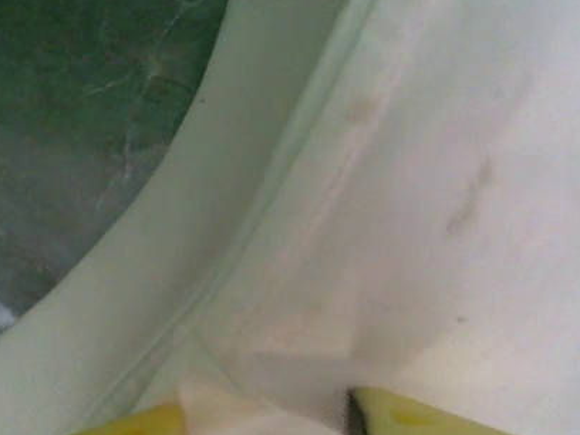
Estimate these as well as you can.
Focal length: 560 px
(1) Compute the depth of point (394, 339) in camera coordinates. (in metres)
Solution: 0.124
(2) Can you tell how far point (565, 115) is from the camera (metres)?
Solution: 0.119
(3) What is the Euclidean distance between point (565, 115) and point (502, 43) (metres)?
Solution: 0.020
